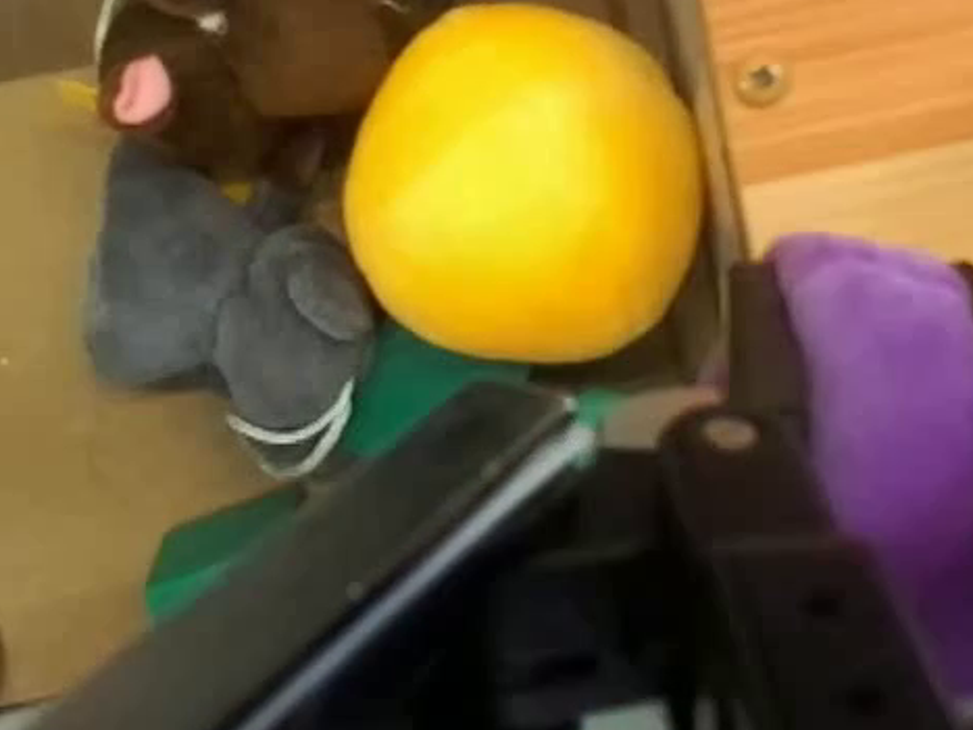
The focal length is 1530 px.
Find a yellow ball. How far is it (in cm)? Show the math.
Location: (521, 190)
Endpoints: (358, 136), (696, 236)
Size in the image = √((696 − 358)² + (236 − 136)²) = 352 px
Real size ≈ 6.0 cm
Distance from the camera = focal length × real size ÷ size in the image = 1530 × 6.0 ÷ 352 = 26.1 cm
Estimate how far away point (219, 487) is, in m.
0.318
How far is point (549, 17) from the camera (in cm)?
26.3
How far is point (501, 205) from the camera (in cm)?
25.3
